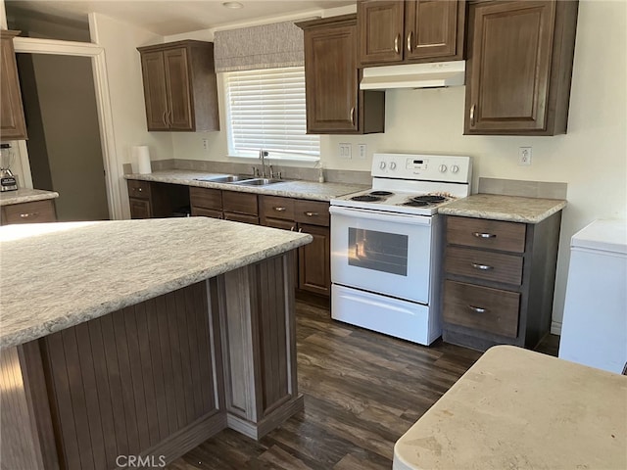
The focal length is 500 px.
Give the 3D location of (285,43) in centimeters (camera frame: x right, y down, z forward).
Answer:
(-23, -157, 409)

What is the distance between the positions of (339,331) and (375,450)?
124cm

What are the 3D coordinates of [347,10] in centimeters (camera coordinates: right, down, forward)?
(25, -168, 373)

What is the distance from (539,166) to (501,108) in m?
0.53

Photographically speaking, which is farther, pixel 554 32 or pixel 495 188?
pixel 495 188

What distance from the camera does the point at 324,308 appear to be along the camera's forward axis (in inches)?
148

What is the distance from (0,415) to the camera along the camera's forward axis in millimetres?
1730

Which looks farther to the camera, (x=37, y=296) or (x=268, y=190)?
(x=268, y=190)

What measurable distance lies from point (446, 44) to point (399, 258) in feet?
4.29

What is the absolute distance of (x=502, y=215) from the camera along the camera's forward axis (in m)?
2.73

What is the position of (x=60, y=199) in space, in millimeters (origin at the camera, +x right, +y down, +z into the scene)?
(-2956, -417, 5816)

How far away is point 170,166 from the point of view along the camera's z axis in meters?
5.37

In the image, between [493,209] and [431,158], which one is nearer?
[493,209]

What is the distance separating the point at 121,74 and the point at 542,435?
4942 millimetres

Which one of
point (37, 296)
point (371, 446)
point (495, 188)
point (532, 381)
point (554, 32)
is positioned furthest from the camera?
point (495, 188)

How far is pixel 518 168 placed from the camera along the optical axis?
321cm

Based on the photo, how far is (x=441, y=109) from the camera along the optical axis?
3451mm

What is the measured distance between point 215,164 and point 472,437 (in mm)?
4468

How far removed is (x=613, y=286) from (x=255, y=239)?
68.0 inches

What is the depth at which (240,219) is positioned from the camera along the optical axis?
409 cm

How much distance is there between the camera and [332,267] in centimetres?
342

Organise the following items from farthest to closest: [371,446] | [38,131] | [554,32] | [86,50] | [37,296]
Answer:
[38,131]
[86,50]
[554,32]
[371,446]
[37,296]

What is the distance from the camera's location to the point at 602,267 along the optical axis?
2420 millimetres
